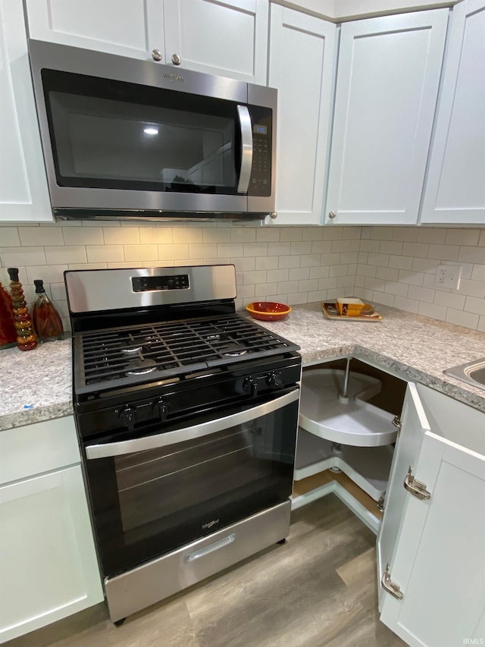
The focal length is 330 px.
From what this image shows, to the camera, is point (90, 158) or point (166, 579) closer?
point (90, 158)

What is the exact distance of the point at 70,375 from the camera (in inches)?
40.6

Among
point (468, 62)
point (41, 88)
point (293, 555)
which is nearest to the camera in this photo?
point (41, 88)

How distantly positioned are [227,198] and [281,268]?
0.70 meters

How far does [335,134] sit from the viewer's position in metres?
1.38

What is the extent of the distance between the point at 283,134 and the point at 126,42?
1.96 ft

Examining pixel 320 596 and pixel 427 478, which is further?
pixel 320 596

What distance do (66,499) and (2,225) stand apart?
977 millimetres

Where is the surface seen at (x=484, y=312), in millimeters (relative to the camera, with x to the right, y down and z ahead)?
(1073, -47, 1450)

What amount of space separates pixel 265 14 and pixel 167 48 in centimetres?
40

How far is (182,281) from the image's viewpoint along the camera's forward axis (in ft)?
4.86

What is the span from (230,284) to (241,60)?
85 centimetres

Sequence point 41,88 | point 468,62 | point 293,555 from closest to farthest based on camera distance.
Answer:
1. point 41,88
2. point 468,62
3. point 293,555

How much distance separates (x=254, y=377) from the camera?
1086mm

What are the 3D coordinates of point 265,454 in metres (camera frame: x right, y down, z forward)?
(0.09, 0.50, 1.25)

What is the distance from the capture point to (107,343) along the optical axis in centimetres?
122

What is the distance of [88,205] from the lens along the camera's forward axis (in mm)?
992

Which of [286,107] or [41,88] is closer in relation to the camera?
[41,88]

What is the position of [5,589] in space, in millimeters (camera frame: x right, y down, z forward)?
(-704, 791, 973)

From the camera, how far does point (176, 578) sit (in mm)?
1188

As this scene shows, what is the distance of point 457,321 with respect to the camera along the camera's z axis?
1562mm

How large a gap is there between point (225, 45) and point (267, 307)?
3.50 feet

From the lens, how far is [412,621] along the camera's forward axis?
3.33ft
